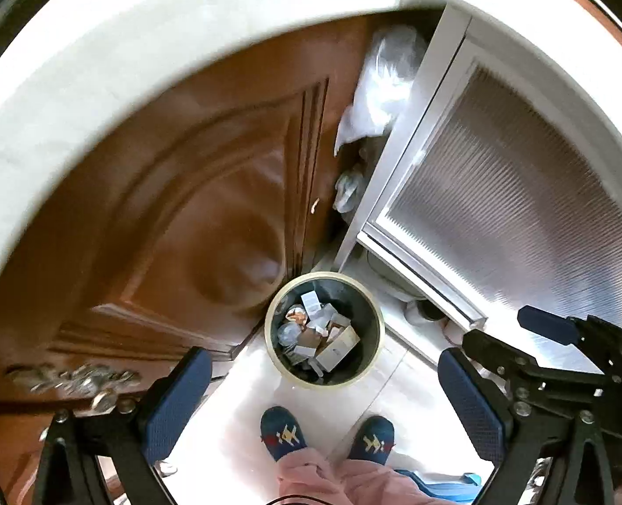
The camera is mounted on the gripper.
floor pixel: column 235, row 437
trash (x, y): column 315, row 337
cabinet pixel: column 182, row 239
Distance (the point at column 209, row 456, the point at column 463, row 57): 899 millimetres
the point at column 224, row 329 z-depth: 381 millimetres
